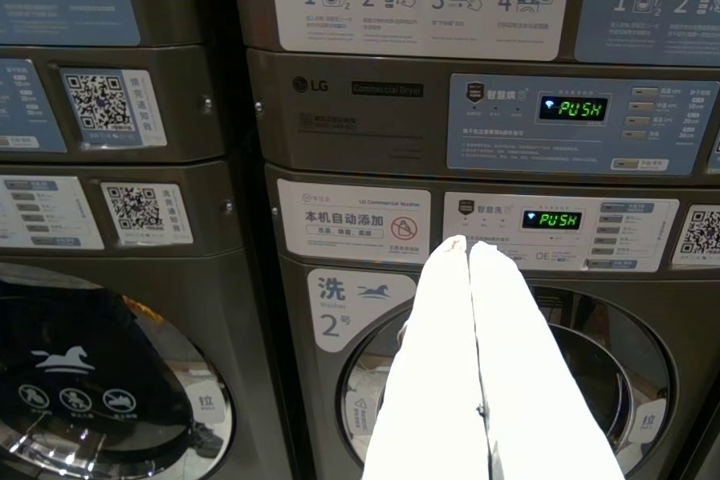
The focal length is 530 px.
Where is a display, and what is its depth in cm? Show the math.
Pixel: (559, 108)
Endpoints: (540, 107), (606, 109)
Span in the image = √((606 - 540)² + (109 - 107)²) = 66 px
Actual span ≈ 7.0 cm
Depth = focal length × actual span / span in the image = 530 × 7.0 / 66 = 56.2 cm
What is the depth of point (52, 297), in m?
0.766
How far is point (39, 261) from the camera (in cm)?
71.5
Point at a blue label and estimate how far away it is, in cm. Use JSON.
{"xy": [641, 32], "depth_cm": 51.5}
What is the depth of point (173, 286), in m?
0.746
